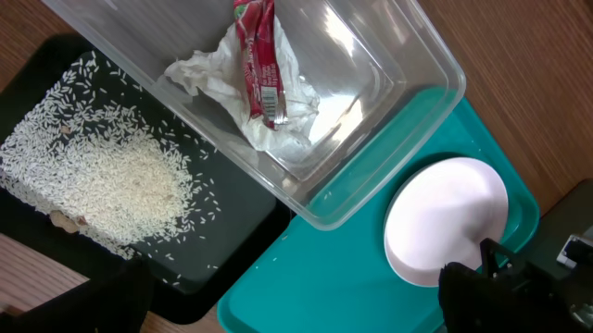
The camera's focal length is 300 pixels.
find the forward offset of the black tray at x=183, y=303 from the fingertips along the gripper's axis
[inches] The black tray at x=183, y=303: 7.0 inches.
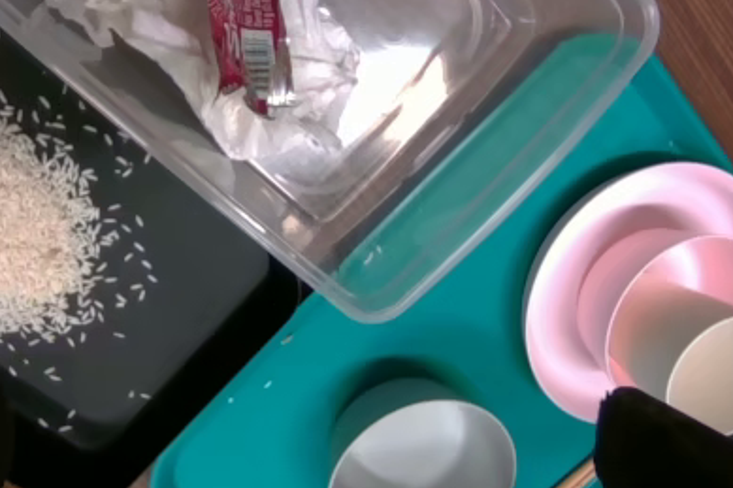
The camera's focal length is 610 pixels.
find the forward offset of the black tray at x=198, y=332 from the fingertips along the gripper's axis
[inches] The black tray at x=198, y=332: 8.5 inches.
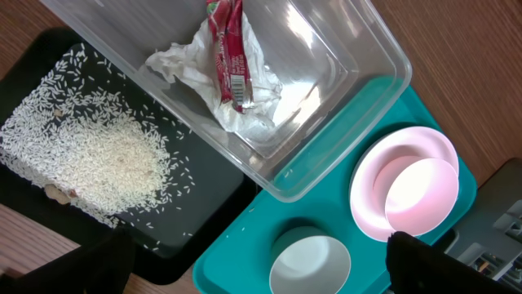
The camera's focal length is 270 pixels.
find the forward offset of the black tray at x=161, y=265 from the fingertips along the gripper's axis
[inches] The black tray at x=161, y=265: 7.1 inches.
